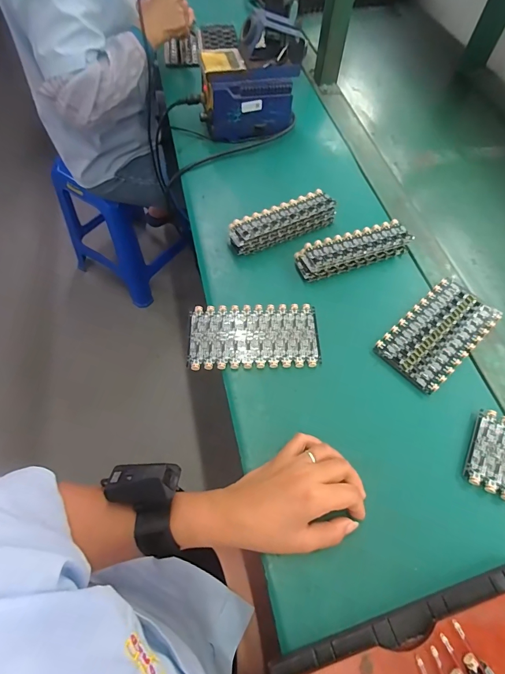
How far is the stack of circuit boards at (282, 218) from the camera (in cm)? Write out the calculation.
Edges: (229, 242), (336, 203)
Actual span ≈ 17.0 cm
Apparent span = √((336 − 229)² + (242 − 203)²) = 114 px
Focal length ≈ 360 px
Depth = focal length × actual span ÷ apparent span = 360 × 17.0 ÷ 114 = 53.7 cm
